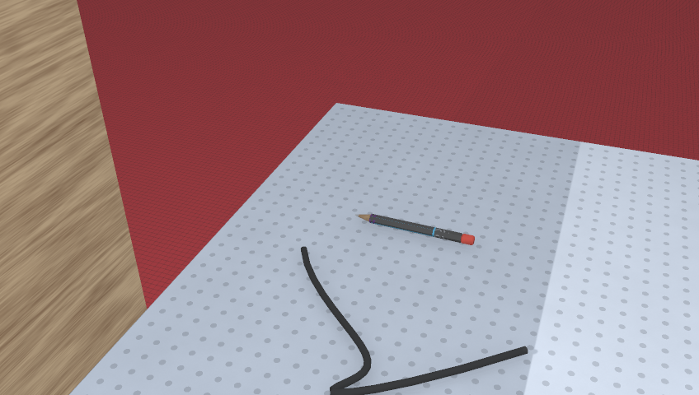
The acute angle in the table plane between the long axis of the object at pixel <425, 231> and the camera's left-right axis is 22 deg.
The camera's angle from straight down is 57 deg.
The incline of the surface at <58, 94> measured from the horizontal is 90 deg.
